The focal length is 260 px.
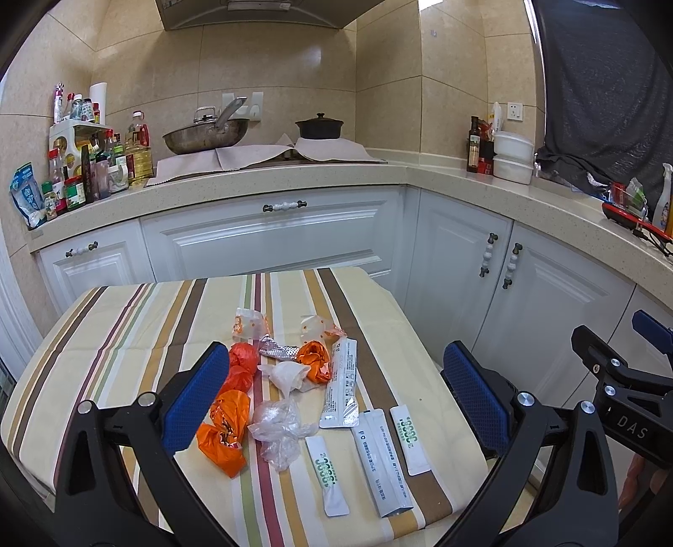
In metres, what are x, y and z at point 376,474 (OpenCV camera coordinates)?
(0.036, 0.186, 0.184)

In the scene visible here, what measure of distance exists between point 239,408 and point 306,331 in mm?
162

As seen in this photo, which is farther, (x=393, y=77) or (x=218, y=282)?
(x=393, y=77)

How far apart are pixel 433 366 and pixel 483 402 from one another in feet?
0.942

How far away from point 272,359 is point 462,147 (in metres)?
1.089

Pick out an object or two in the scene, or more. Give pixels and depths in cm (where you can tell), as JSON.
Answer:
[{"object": "dark pot", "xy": [320, 126], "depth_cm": 84.8}, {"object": "L-shaped counter", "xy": [379, 173], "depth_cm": 72.8}, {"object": "striped tablecloth", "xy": [126, 337], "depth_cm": 34.5}, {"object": "foil wrapper", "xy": [276, 349], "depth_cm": 34.5}, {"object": "wok", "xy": [206, 137], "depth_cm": 64.1}, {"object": "clear crumpled bag", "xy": [280, 429]}]

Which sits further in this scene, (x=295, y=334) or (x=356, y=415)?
(x=295, y=334)

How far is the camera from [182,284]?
52.0 cm

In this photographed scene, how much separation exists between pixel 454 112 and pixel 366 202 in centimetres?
59.6

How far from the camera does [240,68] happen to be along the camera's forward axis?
837 mm

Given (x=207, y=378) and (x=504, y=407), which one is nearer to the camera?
(x=504, y=407)

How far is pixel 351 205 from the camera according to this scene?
0.760 meters

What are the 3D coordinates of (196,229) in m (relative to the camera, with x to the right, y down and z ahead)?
(-0.361, -0.110, 0.591)

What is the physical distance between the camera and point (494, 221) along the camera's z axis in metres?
0.547

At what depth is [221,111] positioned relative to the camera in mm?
850

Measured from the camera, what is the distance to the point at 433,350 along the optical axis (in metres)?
0.864

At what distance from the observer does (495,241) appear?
0.556 m

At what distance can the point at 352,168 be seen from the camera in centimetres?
68.5
